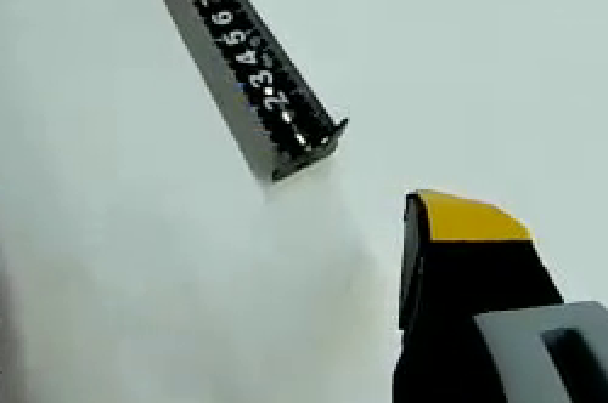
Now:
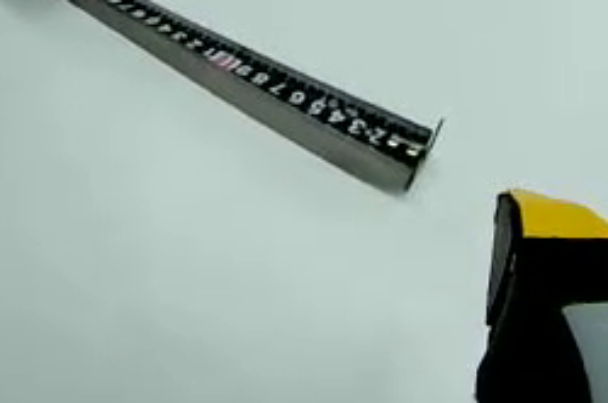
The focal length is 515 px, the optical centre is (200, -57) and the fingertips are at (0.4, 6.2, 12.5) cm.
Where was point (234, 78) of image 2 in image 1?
out of view
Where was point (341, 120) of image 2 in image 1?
[250, 63]
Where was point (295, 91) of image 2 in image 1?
[225, 9]
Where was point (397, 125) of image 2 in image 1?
[303, 99]
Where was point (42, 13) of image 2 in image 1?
out of view
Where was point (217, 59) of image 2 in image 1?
out of view
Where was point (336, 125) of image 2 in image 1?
[240, 67]
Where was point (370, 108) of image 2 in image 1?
[288, 65]
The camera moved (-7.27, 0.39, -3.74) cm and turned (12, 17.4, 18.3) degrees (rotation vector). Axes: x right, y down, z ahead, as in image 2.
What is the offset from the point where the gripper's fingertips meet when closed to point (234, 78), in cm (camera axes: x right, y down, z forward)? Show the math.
Same point in image 1: out of view, so can't triangulate
Estimated depth ≈ 22.1 cm
Right of the camera ≈ 1.5 cm
Down from the camera ≈ 6.0 cm
From the fingertips = (right, down, depth) − fingertips = (1.5, 6.0, 22.1) − (0.4, 6.2, 12.5) = (1.1, -0.2, 9.6) cm
Between the fingers? no
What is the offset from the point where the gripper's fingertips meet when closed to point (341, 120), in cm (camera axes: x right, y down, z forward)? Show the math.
Same point in image 1: (250, 63)
Lens distortion: noticeable, but triangulation still works here
With the camera's turn undone = (250, 63) rotated by (-12, -17.4, -18.3) degrees = (149, 186)
Parallax in x = 149 − 341 = -192 px
Pixels from centre = 149 − 200 = -51 px
Depth = (focal length × move right − pixels from centre × move ahead) ÷ parallax = (515 × (-7.27) − (-51) × (-3.74)) ÷ (-192) = (-3744.05 − 190.74) ÷ (-192) = -3934.79 ÷ (-192) = 20.5 cm
Right of the camera ≈ 6.0 cm
Down from the camera ≈ 7.5 cm
From the fingertips = (right, down, depth) − fingertips = (6.0, 7.5, 20.5) − (0.4, 6.2, 12.5) = (5.6, 1.3, 8.0) cm
Between the fingers? no
